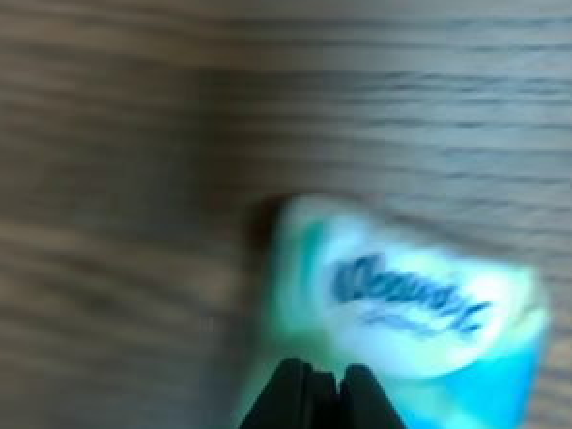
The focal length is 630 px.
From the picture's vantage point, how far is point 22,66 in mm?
143

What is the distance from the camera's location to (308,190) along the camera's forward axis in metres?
0.142

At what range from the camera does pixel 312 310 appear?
117 millimetres

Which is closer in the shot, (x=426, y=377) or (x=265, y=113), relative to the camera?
(x=426, y=377)

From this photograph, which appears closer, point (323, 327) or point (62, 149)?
point (323, 327)

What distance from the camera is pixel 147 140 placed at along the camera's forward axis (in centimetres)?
14.3

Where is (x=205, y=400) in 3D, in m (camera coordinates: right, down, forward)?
(-0.018, 0.043, 0.149)

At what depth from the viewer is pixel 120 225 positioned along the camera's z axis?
14.6 centimetres

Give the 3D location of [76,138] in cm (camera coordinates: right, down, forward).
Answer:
(-4.7, -1.7, 14.4)

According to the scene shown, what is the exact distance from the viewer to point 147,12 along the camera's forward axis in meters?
0.139

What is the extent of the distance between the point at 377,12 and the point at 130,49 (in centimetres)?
5.6

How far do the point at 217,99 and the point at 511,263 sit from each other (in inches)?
2.99

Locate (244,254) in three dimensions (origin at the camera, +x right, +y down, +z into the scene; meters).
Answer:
(-0.009, 0.009, 0.144)

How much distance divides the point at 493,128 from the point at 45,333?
112 millimetres

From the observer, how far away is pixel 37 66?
0.143 m

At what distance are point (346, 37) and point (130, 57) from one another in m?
0.049

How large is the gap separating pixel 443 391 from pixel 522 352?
0.054 feet

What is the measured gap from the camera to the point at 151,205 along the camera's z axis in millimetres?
145

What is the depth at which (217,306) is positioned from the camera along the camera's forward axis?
0.146 m

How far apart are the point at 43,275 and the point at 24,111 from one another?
1.48 inches

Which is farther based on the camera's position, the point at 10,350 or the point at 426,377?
the point at 10,350
